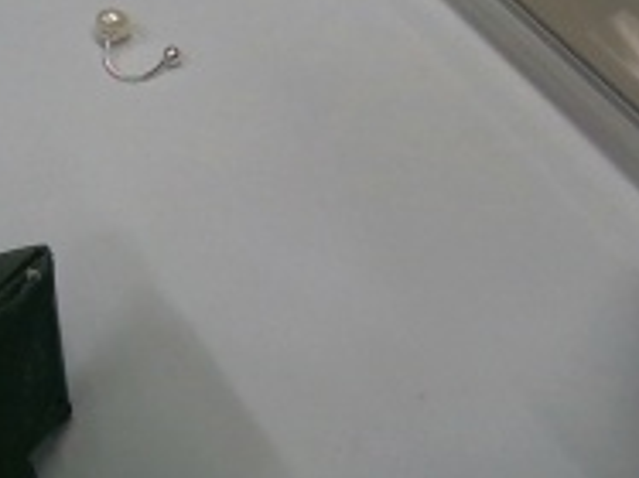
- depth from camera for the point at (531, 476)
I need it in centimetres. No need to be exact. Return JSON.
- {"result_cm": 10}
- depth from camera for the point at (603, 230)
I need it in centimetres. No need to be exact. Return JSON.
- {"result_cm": 11}
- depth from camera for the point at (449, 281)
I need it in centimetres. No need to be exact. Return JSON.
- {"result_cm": 11}
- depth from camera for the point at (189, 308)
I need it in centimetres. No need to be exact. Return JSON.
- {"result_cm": 11}
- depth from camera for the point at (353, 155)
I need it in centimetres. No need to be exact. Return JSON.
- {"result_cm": 12}
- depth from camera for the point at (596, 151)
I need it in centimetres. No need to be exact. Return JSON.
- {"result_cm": 12}
